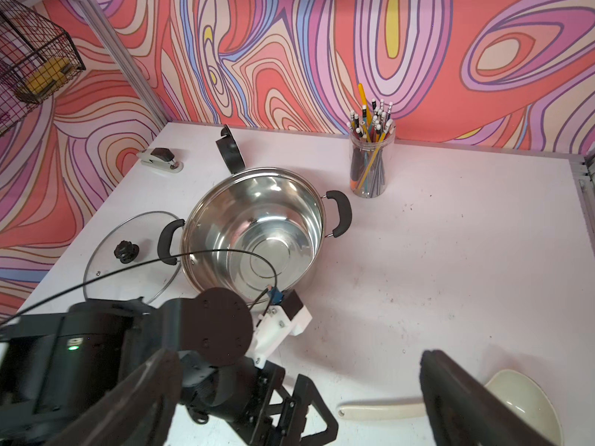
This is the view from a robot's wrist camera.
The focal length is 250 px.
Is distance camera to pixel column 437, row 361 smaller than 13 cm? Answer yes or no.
yes

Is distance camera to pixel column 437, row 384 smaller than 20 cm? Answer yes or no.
yes

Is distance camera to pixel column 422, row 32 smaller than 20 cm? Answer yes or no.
no

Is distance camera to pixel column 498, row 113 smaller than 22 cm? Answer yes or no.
no

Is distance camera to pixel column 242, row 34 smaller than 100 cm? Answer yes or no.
yes

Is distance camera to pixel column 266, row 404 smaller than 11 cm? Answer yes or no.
no

